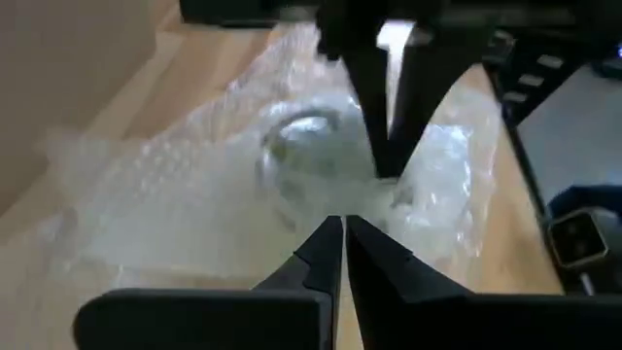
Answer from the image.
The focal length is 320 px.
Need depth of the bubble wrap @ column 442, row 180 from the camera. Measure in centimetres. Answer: 32.9 centimetres.
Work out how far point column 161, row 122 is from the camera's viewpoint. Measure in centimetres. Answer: 30.6 centimetres.
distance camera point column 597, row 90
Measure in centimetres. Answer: 199.1 centimetres.
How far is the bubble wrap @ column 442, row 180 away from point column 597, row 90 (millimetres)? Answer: 2427 millimetres.
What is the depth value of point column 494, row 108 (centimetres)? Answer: 42.8 centimetres.
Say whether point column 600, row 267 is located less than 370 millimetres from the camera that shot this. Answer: Yes.
